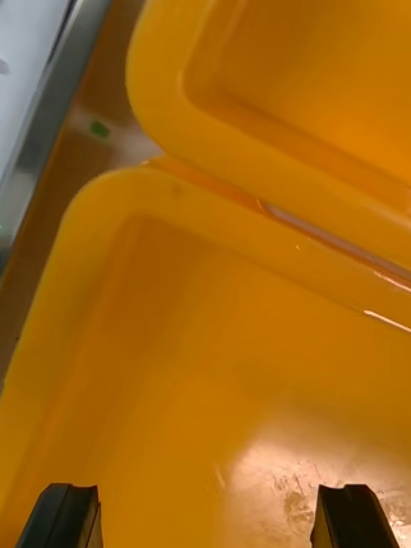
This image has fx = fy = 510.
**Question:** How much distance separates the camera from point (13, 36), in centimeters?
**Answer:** 19.2cm.

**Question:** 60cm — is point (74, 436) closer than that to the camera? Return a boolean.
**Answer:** True

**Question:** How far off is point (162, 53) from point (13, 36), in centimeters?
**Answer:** 9.3cm.

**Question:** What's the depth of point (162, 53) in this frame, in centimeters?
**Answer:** 13.3cm.

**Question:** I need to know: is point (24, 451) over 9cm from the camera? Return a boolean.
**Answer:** True

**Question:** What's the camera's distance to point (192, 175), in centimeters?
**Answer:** 15.6cm.

